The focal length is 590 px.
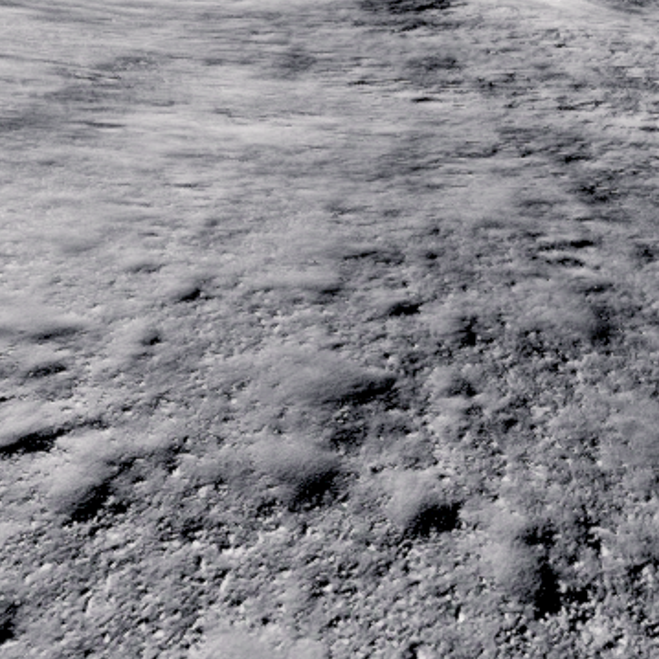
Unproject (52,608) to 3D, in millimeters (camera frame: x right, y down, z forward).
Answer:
(-2170, 2193, 4277)

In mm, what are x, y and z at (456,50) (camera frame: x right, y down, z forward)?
(6750, -15492, 34580)

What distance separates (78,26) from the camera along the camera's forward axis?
26302mm

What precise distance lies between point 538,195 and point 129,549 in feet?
43.8

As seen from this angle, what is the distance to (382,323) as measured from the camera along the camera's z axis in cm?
893

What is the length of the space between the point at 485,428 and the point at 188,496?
142 inches

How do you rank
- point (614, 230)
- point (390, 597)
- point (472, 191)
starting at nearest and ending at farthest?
point (390, 597)
point (614, 230)
point (472, 191)

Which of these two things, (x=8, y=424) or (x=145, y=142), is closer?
(x=8, y=424)

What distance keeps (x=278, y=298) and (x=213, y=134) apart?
859 centimetres

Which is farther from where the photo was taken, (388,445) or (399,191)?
(399,191)

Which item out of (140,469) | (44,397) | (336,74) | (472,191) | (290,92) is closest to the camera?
(140,469)

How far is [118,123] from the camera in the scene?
49.1ft

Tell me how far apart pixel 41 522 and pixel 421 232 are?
931cm

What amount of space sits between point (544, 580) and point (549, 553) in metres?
0.35

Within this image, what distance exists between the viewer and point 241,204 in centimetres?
1208

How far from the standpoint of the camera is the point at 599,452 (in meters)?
7.24

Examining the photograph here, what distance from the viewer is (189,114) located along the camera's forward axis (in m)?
17.0

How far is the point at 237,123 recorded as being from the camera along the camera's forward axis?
1709cm

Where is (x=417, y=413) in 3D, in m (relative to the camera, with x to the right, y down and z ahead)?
(1.00, 1.01, 7.24)

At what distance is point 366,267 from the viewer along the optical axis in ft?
34.5

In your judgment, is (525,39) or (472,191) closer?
(472,191)

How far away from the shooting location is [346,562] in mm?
5242

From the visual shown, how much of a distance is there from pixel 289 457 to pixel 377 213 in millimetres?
7732
